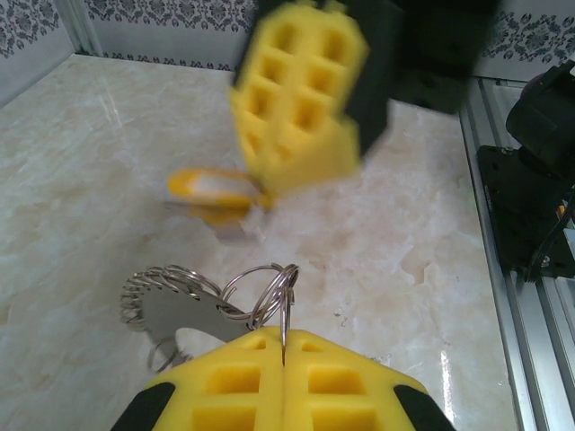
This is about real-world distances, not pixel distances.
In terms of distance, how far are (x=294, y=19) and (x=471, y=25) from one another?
65 millimetres

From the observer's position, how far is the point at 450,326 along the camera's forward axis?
318 mm

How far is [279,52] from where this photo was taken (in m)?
0.125

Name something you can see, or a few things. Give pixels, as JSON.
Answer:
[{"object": "keyring", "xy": [186, 273]}]

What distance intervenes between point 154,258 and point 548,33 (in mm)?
664

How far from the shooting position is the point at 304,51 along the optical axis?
12.0 cm

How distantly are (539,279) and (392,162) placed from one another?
0.211 meters

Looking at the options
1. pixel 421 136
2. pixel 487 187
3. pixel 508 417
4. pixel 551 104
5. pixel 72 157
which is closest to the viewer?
pixel 508 417

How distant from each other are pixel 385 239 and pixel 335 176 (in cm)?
26.4

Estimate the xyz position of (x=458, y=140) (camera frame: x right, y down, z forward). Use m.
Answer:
(0.252, -0.111, 0.500)

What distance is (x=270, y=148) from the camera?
0.406 ft

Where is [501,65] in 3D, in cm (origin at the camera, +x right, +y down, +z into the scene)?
(37.5, -25.9, 59.4)

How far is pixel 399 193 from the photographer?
42.9cm

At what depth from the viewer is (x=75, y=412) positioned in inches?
10.67

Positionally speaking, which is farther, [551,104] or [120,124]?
[120,124]

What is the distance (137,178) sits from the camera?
44.7 cm

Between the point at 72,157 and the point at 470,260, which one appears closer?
the point at 470,260

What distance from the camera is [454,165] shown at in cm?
46.4
